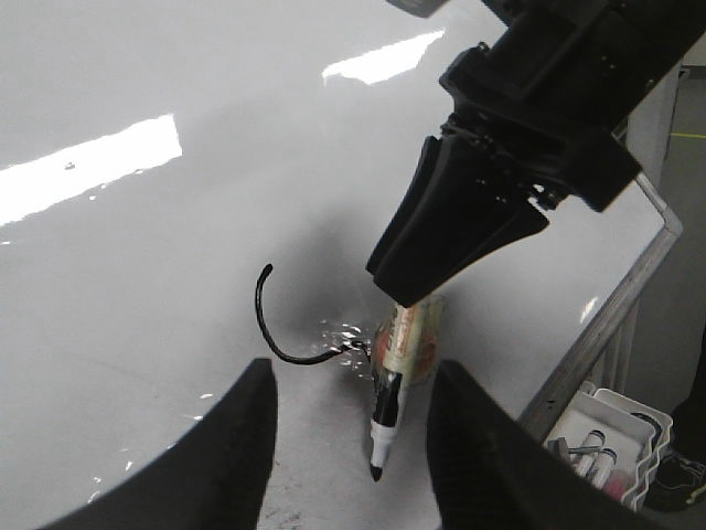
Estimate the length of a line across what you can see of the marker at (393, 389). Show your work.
Physical size ≈ 1.5 cm
Endpoints: (377, 385), (406, 392)
Apparent size = √((406 - 377)² + (392 - 385)²) = 30 px
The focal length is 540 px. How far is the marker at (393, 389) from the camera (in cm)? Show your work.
Distance from the camera = focal length × physical size / apparent size = 540 × 1.5 / 30 = 27.0 cm
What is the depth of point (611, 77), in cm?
19.3
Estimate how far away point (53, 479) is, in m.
0.202
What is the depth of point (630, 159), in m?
0.168
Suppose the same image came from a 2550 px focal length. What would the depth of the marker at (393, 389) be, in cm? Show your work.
Distance from the camera = focal length × physical size / apparent size = 2550 × 1.5 / 30 = 127.5 cm
